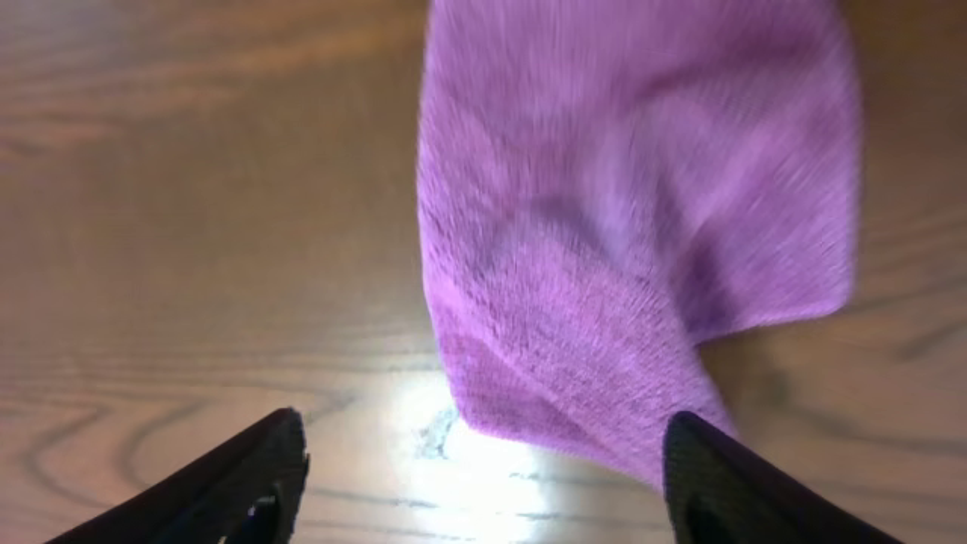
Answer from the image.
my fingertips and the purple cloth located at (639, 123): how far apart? about 15.5 centimetres
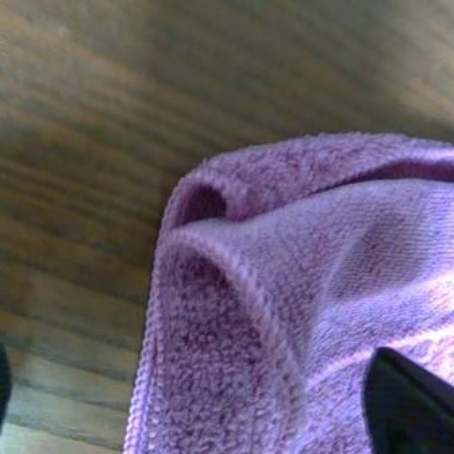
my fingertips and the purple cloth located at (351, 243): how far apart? about 5.2 centimetres
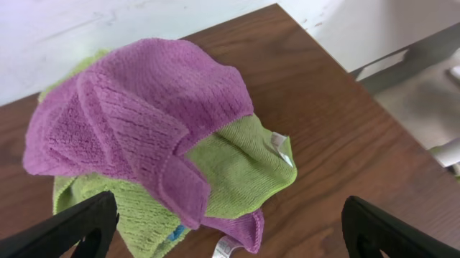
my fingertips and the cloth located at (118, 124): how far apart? about 9.3 centimetres
